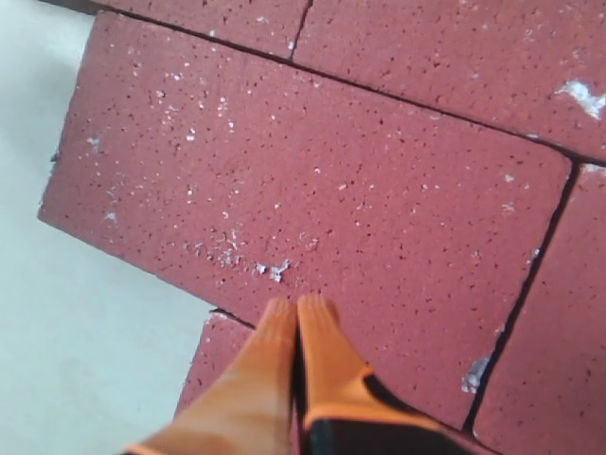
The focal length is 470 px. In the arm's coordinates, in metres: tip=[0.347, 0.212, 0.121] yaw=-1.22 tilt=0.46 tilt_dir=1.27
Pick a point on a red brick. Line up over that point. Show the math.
Red brick: pixel (543, 405)
Where the gripper would land: (371, 266)
Error right in the picture ≈ 0.068 m
Error up in the picture ≈ -0.047 m
Picture right, in the arm's axes = (cos(yaw), sin(yaw)) = (cos(-1.22), sin(-1.22)) = (0.344, -0.939)
Picture up, in the arm's axes = (-sin(yaw), cos(yaw)) = (0.939, 0.344)
Move = error right × picture right + error up × picture up = 0.068 × (0.344, -0.939) + (-0.047) × (0.939, 0.344) = (-0.021, -0.080) m
Goal = tip + move = (0.347, 0.212) + (-0.021, -0.080) = (0.326, 0.132) m
Length of the move = √((-0.021)² + (-0.080)²) = 0.083 m
Already lined up (within 0.02 m)? 0.083 ≥ 0.02, so no
